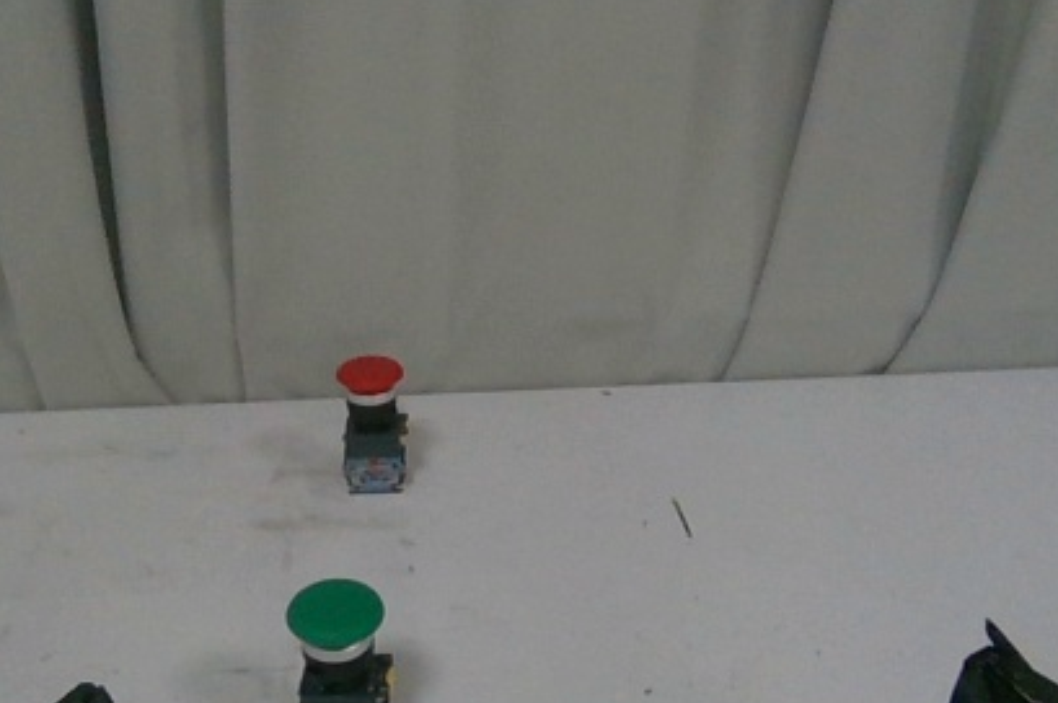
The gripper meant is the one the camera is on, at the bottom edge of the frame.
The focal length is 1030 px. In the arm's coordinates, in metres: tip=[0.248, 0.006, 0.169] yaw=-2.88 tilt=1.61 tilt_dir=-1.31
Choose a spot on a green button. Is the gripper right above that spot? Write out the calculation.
Green button: at (334, 662)
Spot straight below the gripper: below the picture
Offset right in the picture ≈ -0.043 m
Offset up in the picture ≈ 0.235 m
Picture right, in the arm's axes = (cos(yaw), sin(yaw)) = (cos(-2.88), sin(-2.88)) = (-0.966, -0.259)
Picture up, in the arm's axes = (-sin(yaw), cos(yaw)) = (0.259, -0.966)
Move = offset right × picture right + offset up × picture up = -0.043 × (-0.966, -0.259) + 0.235 × (0.259, -0.966) = (0.102, -0.216) m
New position = tip + move = (0.248, 0.006) + (0.102, -0.216) = (0.350, -0.210) m
Distance to move = √(0.102² + (-0.216)²) = 0.239 m
Lined up (within 0.02 m)? 0.239 ≥ 0.02, so no
